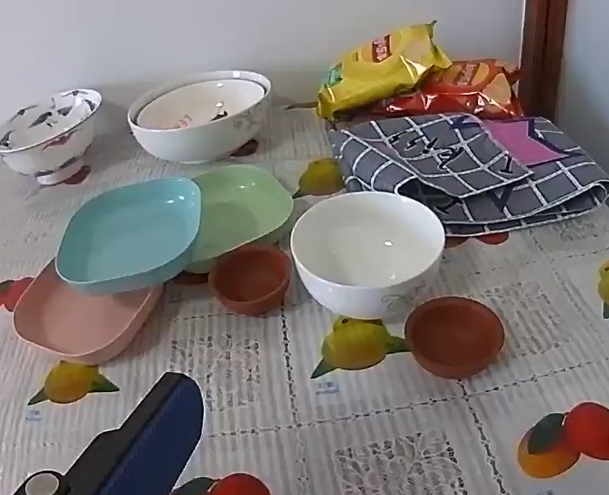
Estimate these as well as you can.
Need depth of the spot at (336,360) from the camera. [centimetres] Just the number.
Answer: 38.2
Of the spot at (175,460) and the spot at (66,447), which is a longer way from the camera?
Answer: spot at (66,447)
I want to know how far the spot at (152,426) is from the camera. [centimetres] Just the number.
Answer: 9.1
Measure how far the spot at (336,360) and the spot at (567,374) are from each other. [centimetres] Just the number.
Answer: 17.5
